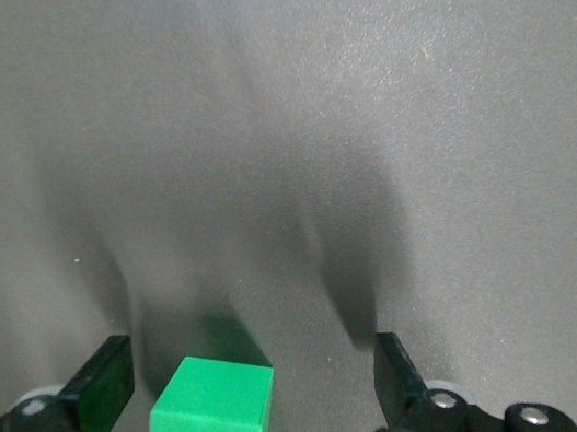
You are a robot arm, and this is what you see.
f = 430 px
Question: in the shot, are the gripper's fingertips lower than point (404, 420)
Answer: No

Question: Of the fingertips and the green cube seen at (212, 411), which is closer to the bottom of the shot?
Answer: The green cube seen at (212, 411)

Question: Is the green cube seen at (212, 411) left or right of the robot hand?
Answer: Left

